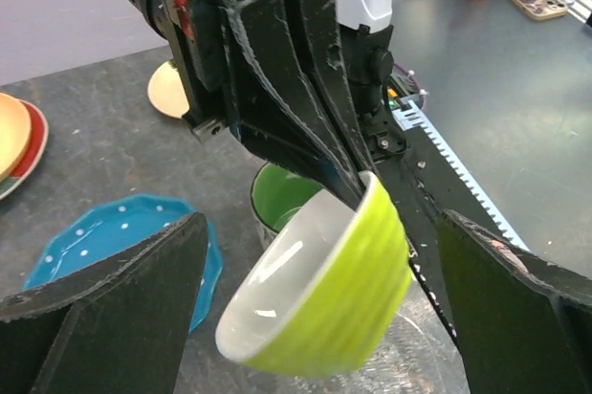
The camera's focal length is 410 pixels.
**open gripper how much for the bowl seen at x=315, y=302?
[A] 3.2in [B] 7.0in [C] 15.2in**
[A]

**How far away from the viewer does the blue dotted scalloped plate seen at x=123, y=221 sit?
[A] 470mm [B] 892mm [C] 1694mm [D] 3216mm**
[A]

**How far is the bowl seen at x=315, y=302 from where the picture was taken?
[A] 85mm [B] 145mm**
[B]

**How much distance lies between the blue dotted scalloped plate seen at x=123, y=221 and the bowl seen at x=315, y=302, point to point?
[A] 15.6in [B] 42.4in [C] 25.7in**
[A]

